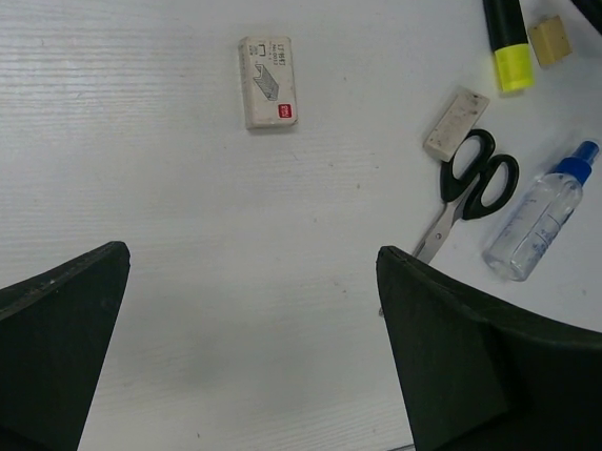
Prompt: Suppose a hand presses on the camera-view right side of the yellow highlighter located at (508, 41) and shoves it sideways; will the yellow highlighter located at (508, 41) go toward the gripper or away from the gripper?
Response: toward the gripper

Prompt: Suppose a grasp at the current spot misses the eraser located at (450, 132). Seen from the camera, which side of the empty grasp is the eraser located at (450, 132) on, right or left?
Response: right

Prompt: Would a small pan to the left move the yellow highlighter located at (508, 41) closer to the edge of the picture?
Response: yes

